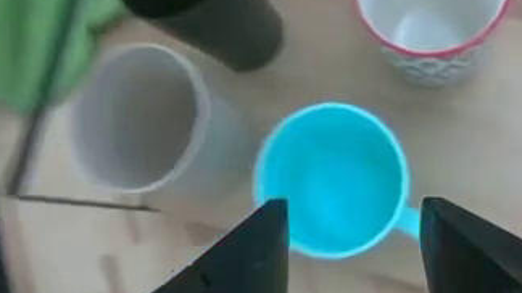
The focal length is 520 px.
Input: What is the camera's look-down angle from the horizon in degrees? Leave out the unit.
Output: 68
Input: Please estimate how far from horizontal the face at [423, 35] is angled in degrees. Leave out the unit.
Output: 4
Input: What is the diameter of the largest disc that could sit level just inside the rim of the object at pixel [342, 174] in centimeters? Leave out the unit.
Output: 7.9
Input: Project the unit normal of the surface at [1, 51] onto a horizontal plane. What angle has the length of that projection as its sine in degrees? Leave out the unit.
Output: 75
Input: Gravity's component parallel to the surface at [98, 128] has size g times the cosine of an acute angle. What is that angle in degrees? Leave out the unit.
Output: 13
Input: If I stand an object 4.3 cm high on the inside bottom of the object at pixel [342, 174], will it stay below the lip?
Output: yes
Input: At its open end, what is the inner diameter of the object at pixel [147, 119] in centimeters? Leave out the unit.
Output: 7.8
